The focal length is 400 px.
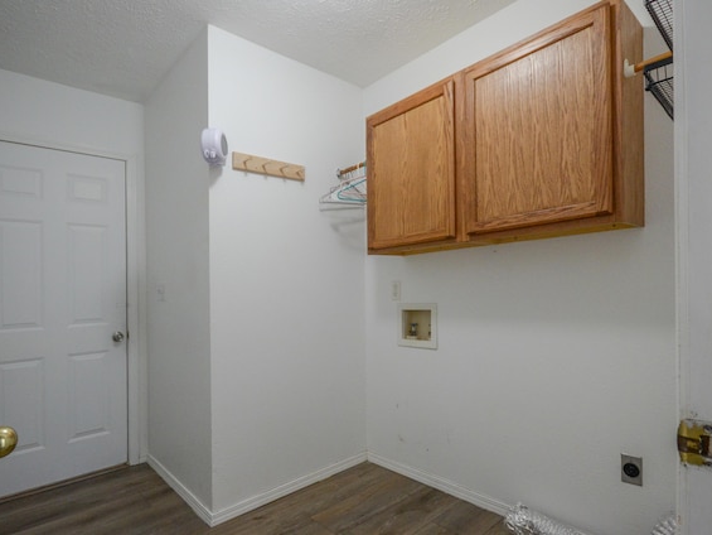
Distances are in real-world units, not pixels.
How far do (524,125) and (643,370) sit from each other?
1.08 m

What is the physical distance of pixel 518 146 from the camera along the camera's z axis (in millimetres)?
1614

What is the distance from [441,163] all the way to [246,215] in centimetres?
108

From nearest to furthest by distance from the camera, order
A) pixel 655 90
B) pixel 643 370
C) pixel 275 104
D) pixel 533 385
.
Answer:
1. pixel 655 90
2. pixel 643 370
3. pixel 533 385
4. pixel 275 104

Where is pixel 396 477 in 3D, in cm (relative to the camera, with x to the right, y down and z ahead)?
(25, 129, 244)

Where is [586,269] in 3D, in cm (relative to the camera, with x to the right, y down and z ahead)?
(101, 1, 174)

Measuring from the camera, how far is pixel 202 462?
212 cm

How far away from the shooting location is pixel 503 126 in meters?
1.66

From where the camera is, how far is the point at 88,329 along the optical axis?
2683mm

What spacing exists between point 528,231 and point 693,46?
118 cm

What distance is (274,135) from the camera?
2.32m

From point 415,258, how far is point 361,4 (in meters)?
1.38

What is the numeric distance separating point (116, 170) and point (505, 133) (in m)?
2.59

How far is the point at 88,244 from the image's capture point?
269 cm

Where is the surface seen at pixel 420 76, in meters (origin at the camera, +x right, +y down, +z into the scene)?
(0.40, -1.17, 2.45)

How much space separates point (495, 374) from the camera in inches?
80.6

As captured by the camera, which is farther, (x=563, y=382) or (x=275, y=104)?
(x=275, y=104)

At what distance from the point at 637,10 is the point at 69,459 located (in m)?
3.87

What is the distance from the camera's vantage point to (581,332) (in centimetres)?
175

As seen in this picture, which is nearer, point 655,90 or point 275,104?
point 655,90

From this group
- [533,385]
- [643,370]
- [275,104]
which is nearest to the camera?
[643,370]

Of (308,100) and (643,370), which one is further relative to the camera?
(308,100)

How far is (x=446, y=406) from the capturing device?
2261mm
